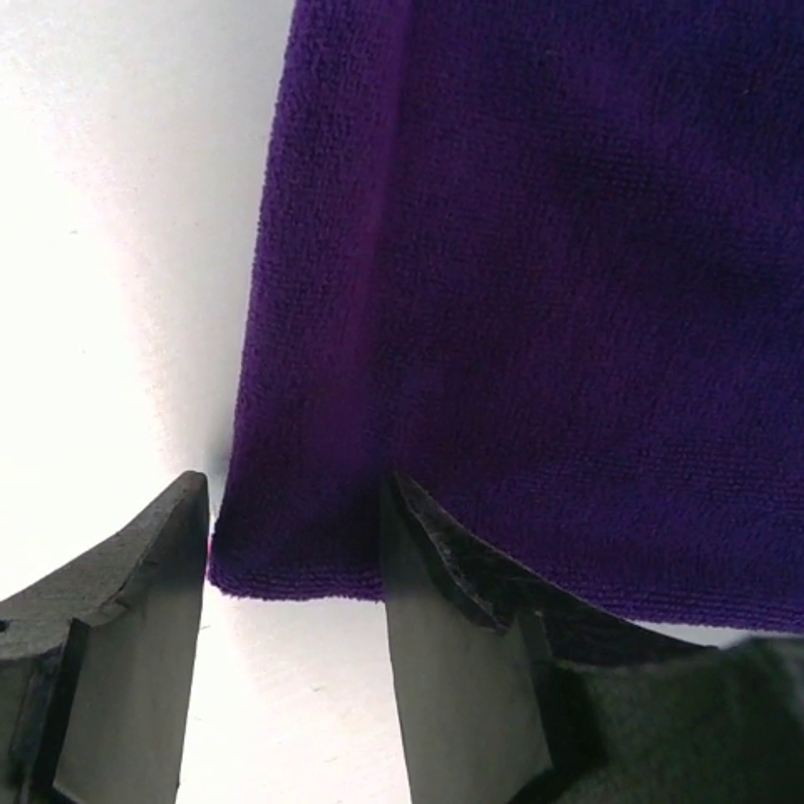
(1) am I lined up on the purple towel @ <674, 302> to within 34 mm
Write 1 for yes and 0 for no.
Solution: 0
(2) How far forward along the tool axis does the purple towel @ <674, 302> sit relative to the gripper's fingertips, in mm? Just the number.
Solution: 24
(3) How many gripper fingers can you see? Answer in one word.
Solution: Two
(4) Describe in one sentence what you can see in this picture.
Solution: A purple cloth with a fuzzy, towel-like texture lies on a white surface, with the two dark fingers of my gripper on either side of its lower-left corner.
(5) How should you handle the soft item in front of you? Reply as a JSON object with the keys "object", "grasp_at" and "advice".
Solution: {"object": "purple cloth", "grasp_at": "the lower-left corner, between the fingers", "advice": "Close the fingers to pinch the fabric firmly, then lift slowly so it does not slip out."}
